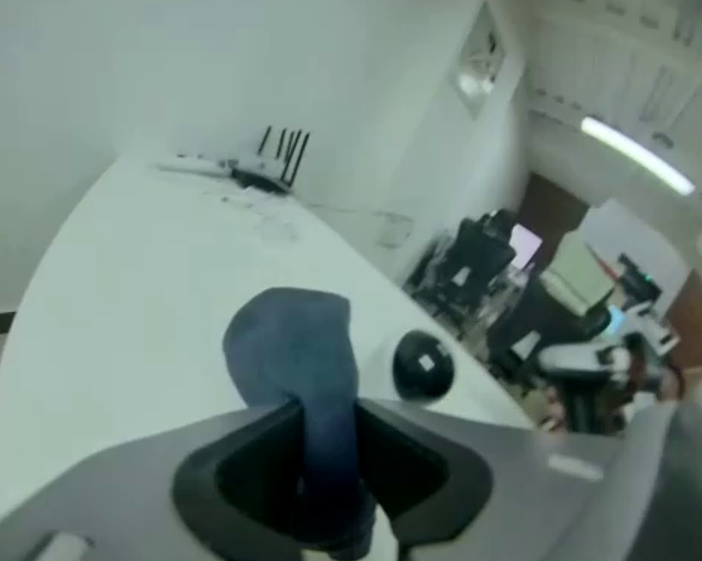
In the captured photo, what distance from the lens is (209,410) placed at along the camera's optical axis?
0.143 meters

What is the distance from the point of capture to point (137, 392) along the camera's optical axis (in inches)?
4.66

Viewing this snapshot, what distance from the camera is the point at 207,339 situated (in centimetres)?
19.2

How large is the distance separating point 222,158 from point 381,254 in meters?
1.055

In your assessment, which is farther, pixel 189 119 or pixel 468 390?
pixel 189 119

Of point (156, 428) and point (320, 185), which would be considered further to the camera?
point (320, 185)

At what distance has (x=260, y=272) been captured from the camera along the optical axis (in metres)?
0.324

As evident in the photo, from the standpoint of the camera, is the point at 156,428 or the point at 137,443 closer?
the point at 137,443

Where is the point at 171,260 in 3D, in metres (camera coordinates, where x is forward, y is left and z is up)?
(0.250, 0.242, 0.030)

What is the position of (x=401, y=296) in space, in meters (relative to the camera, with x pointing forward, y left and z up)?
(0.468, -0.104, -0.032)

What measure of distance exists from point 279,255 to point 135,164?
602mm

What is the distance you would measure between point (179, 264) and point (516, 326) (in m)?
1.509

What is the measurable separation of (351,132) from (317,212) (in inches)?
16.44

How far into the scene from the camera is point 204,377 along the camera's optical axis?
0.162 meters

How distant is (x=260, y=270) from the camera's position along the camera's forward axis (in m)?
0.326

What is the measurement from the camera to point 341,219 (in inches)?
43.41

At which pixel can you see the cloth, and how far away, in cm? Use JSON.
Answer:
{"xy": [293, 360], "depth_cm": 10.1}

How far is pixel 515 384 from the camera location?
1.094 metres
